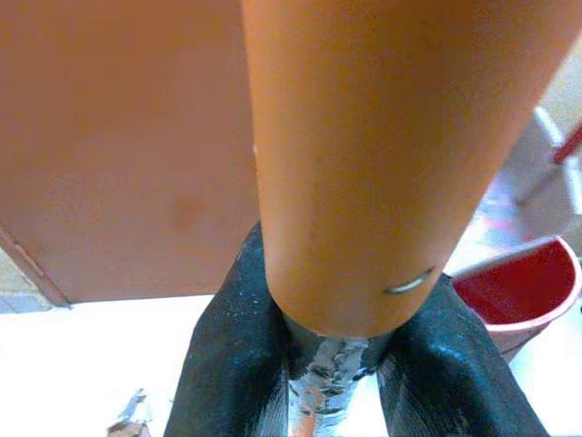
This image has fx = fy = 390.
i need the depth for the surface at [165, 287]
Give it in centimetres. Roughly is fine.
91 centimetres

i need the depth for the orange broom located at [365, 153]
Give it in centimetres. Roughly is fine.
5 centimetres

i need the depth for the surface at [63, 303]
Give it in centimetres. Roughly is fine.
93 centimetres

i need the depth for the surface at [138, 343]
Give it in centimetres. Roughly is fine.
88 centimetres

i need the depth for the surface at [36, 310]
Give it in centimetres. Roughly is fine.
96 centimetres

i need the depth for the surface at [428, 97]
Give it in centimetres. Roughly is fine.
4 centimetres

